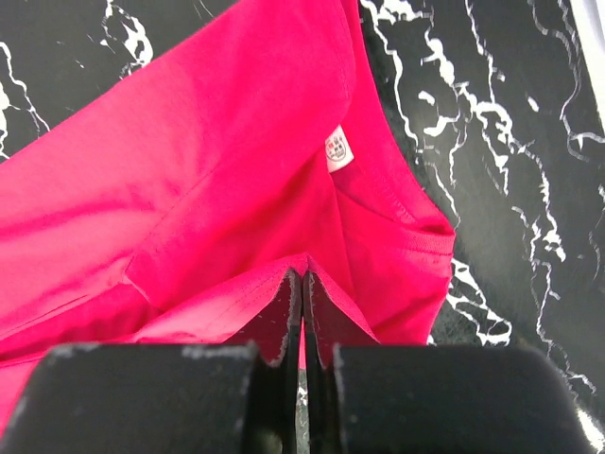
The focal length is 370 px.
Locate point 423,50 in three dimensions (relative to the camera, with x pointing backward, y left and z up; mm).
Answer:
(-232, -74, 114)

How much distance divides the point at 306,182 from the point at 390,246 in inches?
2.97

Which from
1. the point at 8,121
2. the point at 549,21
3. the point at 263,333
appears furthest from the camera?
the point at 8,121

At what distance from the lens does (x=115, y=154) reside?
9.97 inches

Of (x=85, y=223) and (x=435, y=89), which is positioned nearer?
(x=435, y=89)

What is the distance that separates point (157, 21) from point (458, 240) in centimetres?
25.1

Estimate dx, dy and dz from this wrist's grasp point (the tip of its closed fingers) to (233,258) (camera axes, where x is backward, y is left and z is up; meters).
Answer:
(-0.118, 0.050, -0.001)

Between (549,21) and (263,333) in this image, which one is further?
(549,21)

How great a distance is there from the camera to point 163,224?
26.4 cm

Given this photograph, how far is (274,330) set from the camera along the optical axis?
87mm

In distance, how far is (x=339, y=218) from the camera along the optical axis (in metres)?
0.257

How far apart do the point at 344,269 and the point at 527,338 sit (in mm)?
162

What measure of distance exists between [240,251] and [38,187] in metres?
0.153

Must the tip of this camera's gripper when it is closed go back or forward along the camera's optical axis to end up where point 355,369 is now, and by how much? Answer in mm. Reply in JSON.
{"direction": "back", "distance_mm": 116}

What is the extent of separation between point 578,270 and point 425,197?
13.4 centimetres

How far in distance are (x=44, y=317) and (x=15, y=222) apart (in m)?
0.079

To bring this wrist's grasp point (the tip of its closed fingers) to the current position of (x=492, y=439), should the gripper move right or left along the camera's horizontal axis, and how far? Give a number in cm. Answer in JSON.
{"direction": "right", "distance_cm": 1.7}

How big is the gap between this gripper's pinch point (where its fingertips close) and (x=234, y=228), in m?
0.120

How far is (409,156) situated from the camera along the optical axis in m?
0.252

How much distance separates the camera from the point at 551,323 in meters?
0.287

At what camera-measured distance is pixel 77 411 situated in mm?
31

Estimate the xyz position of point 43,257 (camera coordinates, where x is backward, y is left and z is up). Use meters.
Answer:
(-0.278, 0.200, -0.020)

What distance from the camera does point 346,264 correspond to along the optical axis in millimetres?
269

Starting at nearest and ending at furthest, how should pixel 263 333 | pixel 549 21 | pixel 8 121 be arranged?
pixel 263 333 → pixel 549 21 → pixel 8 121

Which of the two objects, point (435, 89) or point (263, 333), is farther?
point (435, 89)

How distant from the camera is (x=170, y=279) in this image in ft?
0.884

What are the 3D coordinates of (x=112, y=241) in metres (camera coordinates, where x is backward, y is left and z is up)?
(-0.273, 0.144, -0.008)
